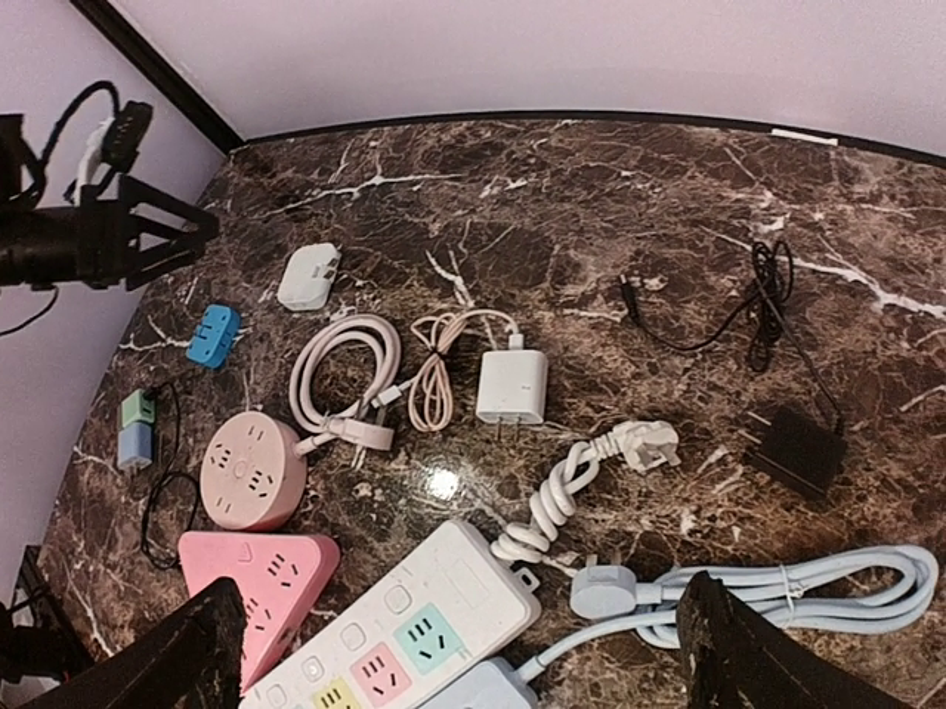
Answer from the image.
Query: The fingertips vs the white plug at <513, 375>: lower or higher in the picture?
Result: In the picture, the fingertips appear lower than the white plug at <513, 375>.
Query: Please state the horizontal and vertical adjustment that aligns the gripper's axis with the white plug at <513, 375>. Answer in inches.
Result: The gripper should go 1.3 inches to the right and 2.4 inches down.
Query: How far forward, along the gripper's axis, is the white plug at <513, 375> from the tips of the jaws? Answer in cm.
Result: 22.1 centimetres from the fingertips.
